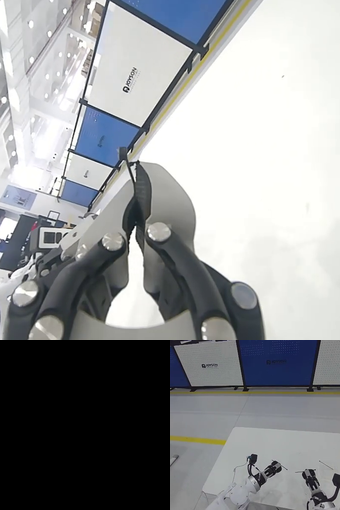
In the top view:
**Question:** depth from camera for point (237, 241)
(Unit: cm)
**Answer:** 26.0 centimetres from the camera.

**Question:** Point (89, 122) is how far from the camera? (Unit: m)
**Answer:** Somewhere near 3.432 metres.

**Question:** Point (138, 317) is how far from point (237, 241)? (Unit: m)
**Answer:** That's roughly 0.253 metres.

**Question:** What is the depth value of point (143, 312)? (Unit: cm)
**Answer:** It's about 37.4 centimetres away.

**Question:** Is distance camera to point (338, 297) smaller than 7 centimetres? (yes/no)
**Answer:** No.

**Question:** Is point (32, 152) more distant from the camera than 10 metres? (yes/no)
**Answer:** No.

